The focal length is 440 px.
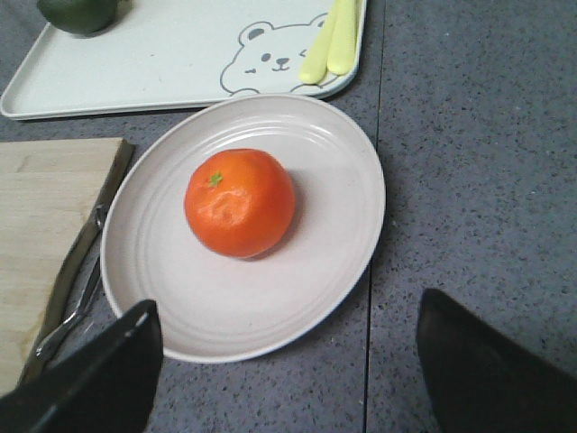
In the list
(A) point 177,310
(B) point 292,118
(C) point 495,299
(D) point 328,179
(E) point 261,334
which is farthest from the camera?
(B) point 292,118

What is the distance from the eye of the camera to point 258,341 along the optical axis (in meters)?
0.253

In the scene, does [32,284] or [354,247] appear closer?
[354,247]

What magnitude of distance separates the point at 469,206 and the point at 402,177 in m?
0.047

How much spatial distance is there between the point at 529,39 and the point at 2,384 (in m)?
0.427

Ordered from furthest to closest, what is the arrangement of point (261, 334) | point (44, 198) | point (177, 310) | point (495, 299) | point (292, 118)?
point (44, 198)
point (292, 118)
point (177, 310)
point (261, 334)
point (495, 299)

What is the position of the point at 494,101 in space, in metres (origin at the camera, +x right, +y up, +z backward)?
(0.139, 0.072, -0.305)

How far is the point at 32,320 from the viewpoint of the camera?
299 millimetres

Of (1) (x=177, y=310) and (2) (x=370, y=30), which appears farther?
(2) (x=370, y=30)

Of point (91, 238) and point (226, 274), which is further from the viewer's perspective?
point (91, 238)

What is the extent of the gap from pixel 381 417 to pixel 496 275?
0.097 m

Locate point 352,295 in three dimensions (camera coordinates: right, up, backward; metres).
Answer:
(0.036, -0.053, -0.263)

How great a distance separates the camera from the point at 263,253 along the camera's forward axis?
0.964 ft

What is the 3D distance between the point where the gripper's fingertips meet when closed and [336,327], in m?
0.145

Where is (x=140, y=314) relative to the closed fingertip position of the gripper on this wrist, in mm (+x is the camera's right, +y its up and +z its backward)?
(-36, 7, 15)

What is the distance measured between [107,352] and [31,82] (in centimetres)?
50.0

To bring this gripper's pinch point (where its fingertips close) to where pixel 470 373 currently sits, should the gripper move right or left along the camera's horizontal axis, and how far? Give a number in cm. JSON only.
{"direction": "right", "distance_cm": 3.4}

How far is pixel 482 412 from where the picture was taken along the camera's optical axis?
8.3 centimetres

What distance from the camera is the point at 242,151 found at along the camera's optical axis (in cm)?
27.6

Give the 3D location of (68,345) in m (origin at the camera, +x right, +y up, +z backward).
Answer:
(-0.151, -0.094, -0.302)

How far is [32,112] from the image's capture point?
445 mm

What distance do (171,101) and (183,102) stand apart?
0.012 m

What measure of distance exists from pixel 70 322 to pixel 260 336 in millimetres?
143

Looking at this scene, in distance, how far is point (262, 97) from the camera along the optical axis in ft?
1.100

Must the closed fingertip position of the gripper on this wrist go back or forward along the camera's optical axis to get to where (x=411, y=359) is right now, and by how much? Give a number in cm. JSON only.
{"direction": "forward", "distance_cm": 11.7}

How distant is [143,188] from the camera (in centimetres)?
33.6

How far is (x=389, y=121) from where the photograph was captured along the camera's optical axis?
32.3 cm
